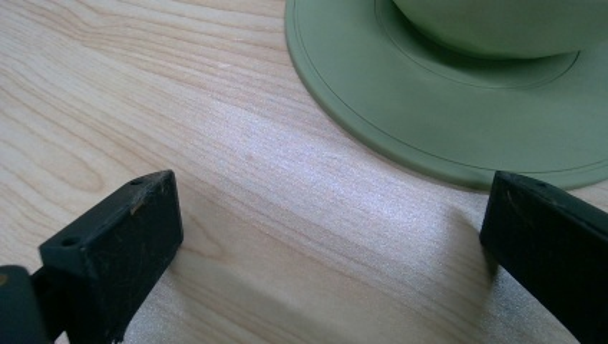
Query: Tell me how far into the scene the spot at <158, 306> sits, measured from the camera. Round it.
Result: ~9 cm
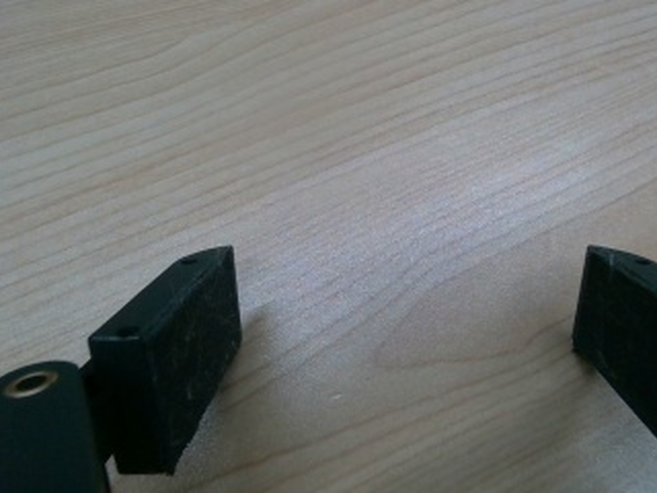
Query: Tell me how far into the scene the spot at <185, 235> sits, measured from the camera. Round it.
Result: ~12 cm
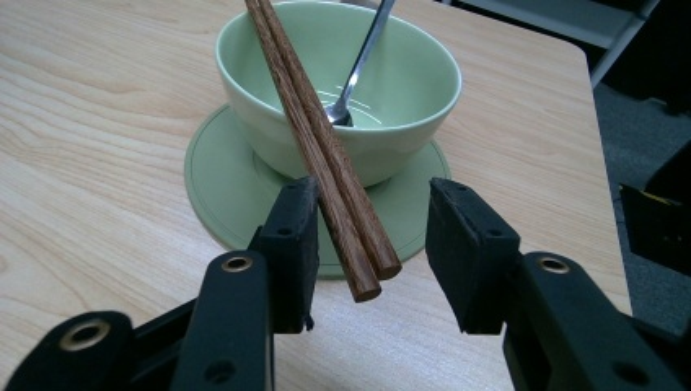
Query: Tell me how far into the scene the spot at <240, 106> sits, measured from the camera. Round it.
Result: ~15 cm
